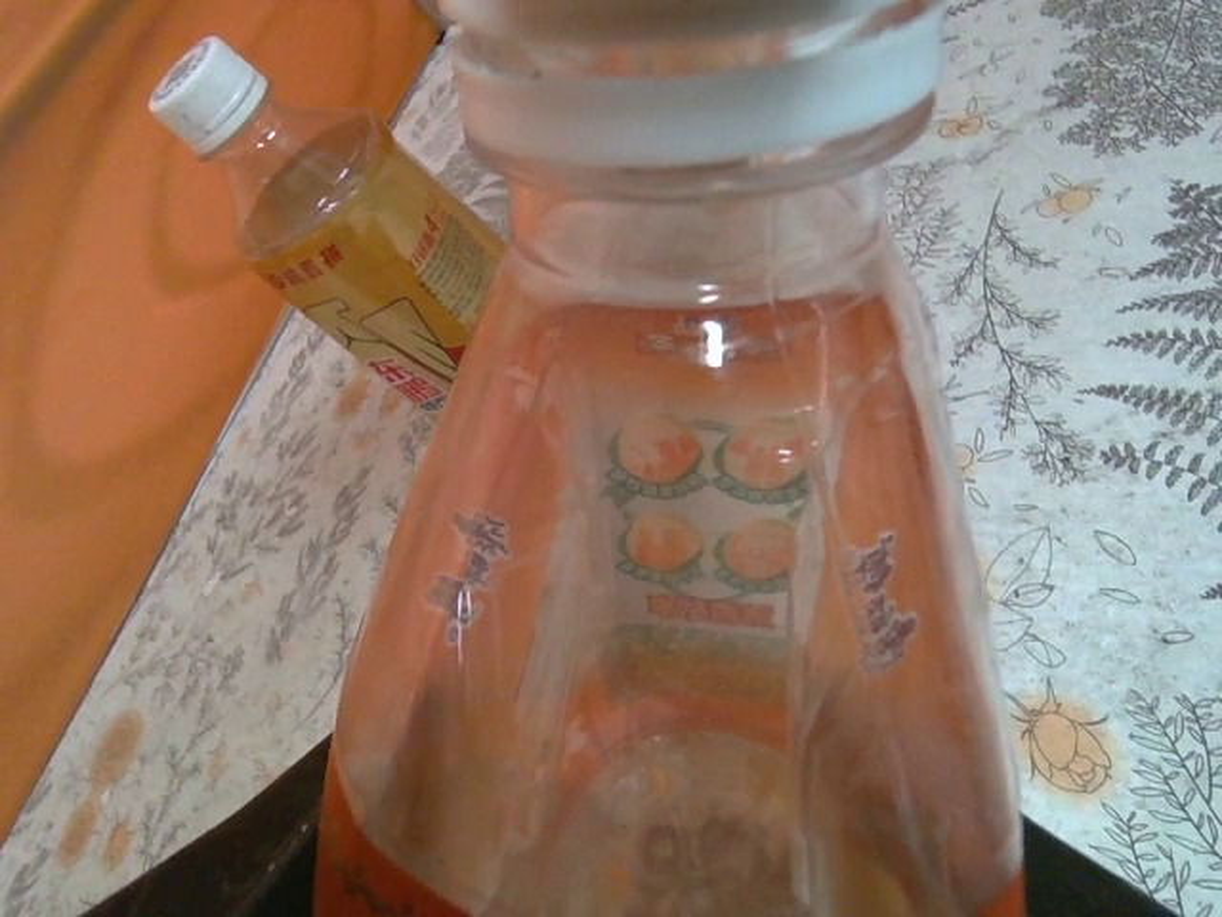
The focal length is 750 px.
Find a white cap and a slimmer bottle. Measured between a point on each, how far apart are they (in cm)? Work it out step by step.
White cap: at (207, 92), depth ≈ 20.9 cm
Slimmer bottle: at (354, 218), depth ≈ 22.9 cm
Gap across the image ≈ 4.6 cm
Depth gap = 22.9 − 20.9 = 2.0 cm
Distance = √(gap across the image² + depth gap²) = √(4.6² + 2.0²) = 5.0 cm
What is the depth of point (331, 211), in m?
0.227
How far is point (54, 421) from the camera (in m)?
0.460
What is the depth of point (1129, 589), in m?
0.192
